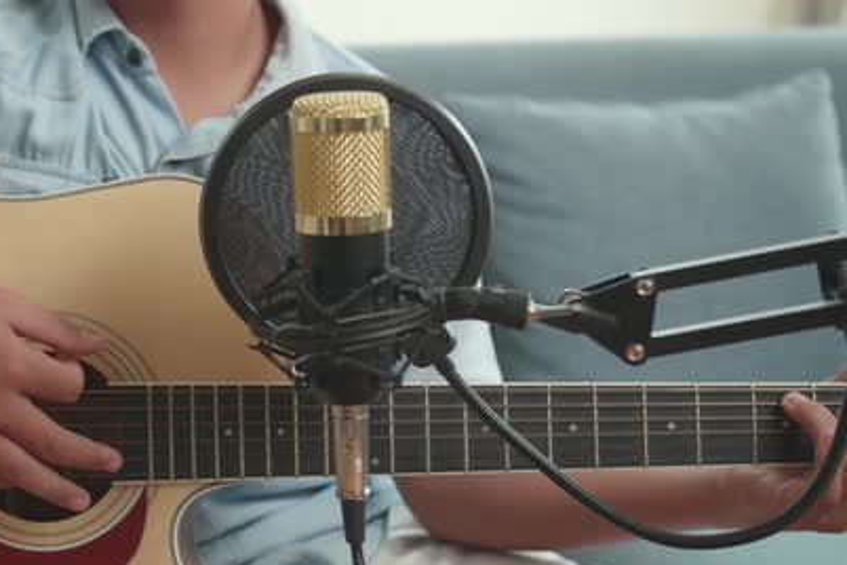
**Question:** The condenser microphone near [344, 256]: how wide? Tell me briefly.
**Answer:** The condenser microphone near [344, 256] measures 0.043 m across.

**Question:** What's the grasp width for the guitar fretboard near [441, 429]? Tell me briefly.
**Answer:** The width across the guitar fretboard near [441, 429] works out to 0.051 m.

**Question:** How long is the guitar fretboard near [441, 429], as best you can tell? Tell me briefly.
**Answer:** The actual length of the guitar fretboard near [441, 429] is close to 0.482 m.

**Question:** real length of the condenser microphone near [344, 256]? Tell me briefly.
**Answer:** At full length, the condenser microphone near [344, 256] measures close to 0.195 m.

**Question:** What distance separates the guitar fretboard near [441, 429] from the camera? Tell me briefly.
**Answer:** From where the picture was taken, the guitar fretboard near [441, 429] is about 1.284 m away.

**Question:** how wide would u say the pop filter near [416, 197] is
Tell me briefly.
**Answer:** The pop filter near [416, 197] is approximately 0.152 m in width.

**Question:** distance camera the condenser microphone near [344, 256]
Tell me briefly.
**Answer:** The distance from the camera to the condenser microphone near [344, 256] is 1.004 m.

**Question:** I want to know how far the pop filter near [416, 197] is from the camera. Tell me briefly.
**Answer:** Measured from the camera, the pop filter near [416, 197] is 1.093 m away.

